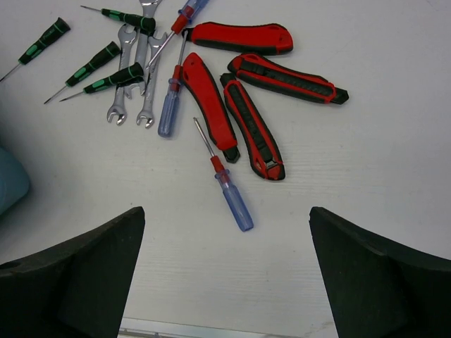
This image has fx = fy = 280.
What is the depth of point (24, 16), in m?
0.459
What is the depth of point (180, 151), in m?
0.381
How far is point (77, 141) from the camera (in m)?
0.410
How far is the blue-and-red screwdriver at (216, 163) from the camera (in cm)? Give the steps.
Real size ≈ 16.7 cm
Endpoints: (195, 117), (248, 230)
Size in pixels = √((248 - 195)² + (230 - 117)²) = 125 px
Distance = focal length × real size / size in pixels = 280 × 16.7 / 125 = 37.4 cm
